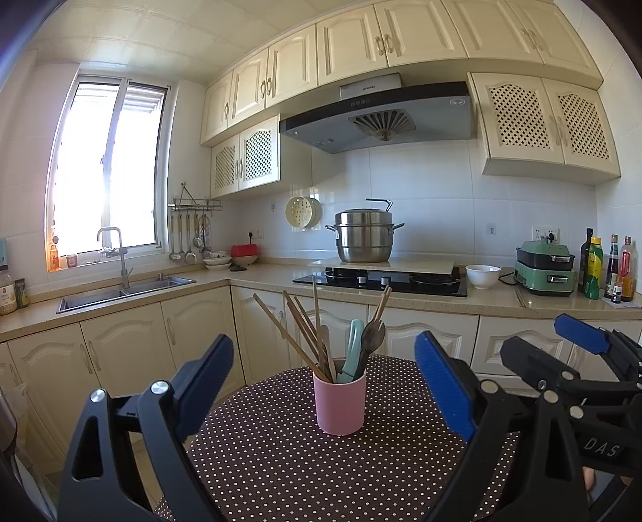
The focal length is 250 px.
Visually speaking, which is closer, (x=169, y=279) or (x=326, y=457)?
(x=326, y=457)

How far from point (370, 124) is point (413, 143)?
325mm

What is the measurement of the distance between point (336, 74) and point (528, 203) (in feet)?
3.885

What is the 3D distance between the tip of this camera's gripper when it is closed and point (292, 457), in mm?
296

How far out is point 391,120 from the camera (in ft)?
3.289

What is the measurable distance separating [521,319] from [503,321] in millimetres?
66

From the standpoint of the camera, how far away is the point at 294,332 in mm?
1122

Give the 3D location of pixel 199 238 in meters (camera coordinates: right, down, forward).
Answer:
(-0.927, -0.229, 1.693)

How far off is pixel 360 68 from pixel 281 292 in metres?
1.136

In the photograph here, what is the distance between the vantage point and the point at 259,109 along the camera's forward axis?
1231mm

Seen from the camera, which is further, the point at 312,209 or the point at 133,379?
the point at 312,209

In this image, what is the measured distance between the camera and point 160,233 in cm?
148.9

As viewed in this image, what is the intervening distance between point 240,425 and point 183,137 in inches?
75.43

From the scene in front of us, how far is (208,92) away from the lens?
148.8 cm

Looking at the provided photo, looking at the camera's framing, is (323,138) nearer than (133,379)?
No

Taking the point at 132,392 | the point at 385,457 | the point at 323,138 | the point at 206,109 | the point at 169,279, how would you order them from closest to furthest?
1. the point at 385,457
2. the point at 132,392
3. the point at 323,138
4. the point at 169,279
5. the point at 206,109

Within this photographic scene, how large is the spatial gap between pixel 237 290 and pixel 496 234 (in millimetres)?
1432

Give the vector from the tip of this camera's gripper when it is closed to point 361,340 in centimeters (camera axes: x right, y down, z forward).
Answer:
(5.9, 7.2, 22.7)

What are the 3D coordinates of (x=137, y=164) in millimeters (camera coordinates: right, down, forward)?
(-1318, -741, 1274)

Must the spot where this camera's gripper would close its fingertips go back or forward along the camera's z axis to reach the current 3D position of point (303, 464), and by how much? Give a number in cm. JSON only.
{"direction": "forward", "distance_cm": 14.4}

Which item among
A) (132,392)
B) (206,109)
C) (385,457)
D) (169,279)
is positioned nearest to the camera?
(385,457)

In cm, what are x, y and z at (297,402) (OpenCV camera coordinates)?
(-4.8, 25.9, 42.9)

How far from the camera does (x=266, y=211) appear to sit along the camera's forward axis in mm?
1880

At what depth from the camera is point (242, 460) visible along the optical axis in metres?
0.273

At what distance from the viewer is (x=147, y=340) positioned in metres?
0.889

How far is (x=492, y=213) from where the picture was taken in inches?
41.40

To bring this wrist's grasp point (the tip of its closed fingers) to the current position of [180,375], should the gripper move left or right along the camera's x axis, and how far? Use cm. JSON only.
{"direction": "left", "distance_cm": 5.5}
